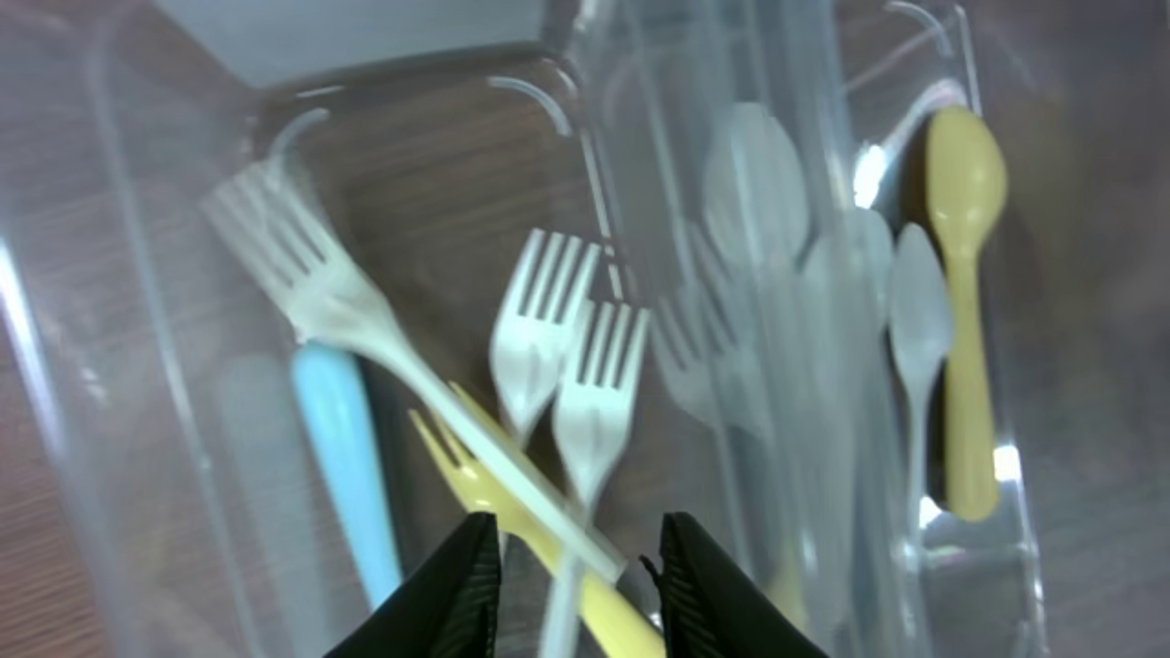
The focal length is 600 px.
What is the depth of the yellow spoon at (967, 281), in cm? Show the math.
Real span ≈ 15.5 cm
Endpoints: (967, 110), (967, 520)
Span in the image = 520 - 110 = 410 px
Depth = focal length × real span / span in the image = 600 × 15.5 / 410 = 22.7 cm
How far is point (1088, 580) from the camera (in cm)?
24.7
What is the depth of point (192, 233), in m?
0.196
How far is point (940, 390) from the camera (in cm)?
23.1
